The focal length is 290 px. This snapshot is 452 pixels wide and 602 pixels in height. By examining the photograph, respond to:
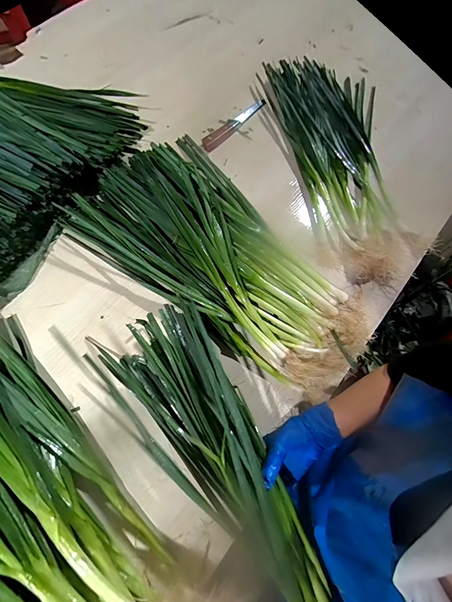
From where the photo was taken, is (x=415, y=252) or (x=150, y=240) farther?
(x=415, y=252)

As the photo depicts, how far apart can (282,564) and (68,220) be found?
666 mm

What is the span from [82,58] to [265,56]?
1.668 ft

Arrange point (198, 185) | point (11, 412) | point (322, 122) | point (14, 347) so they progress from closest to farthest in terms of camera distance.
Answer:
point (11, 412)
point (14, 347)
point (198, 185)
point (322, 122)

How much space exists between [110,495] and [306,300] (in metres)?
0.458

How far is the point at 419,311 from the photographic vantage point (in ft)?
3.741

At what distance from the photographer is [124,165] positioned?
63.4 centimetres

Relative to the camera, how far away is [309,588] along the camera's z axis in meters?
0.352

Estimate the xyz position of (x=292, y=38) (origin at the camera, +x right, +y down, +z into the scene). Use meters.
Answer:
(0.191, -0.755, 0.830)

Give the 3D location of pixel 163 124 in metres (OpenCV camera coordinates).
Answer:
(-0.155, -0.438, 0.718)

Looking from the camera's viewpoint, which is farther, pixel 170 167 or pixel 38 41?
pixel 38 41

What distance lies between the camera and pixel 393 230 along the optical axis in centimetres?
63.9

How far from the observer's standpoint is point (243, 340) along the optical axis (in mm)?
544

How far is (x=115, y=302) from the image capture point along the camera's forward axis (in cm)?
55.6

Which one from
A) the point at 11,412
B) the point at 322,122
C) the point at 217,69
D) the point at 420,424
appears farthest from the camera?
the point at 217,69

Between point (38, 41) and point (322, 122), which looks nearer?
point (322, 122)

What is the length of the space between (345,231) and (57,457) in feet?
2.248

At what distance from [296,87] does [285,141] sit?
0.549ft

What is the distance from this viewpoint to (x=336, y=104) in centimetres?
75.5

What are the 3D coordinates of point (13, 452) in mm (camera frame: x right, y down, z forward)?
(-298, 213, 406)

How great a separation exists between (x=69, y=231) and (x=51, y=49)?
0.629 meters

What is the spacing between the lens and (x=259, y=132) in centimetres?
74.2

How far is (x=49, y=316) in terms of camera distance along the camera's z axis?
531 millimetres
